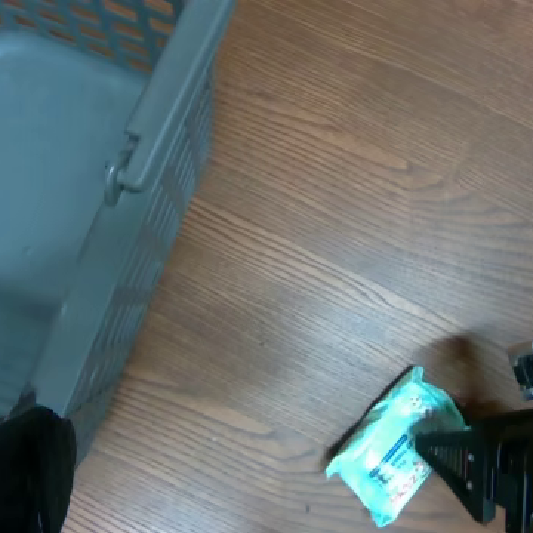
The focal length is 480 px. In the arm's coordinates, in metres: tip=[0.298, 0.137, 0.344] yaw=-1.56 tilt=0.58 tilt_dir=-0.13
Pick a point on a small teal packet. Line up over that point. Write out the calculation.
Small teal packet: pixel (378, 464)
Where the gripper would land: (261, 349)
Error right in the picture ≈ 0.103 m
Error up in the picture ≈ -0.097 m
Picture right, in the arm's axes = (cos(yaw), sin(yaw)) = (cos(-1.56), sin(-1.56)) = (0.011, -1.000)
Picture up, in the arm's axes = (-sin(yaw), cos(yaw)) = (1.000, 0.011)
Move = error right × picture right + error up × picture up = 0.103 × (0.011, -1.000) + (-0.097) × (1.000, 0.011) = (-0.096, -0.104) m
Target = tip + move = (0.298, 0.137) + (-0.096, -0.104) = (0.202, 0.033) m
Length of the move = √((-0.096)² + (-0.104)²) = 0.142 m
Lined up already (within 0.02 m)? 0.142 ≥ 0.02, so no
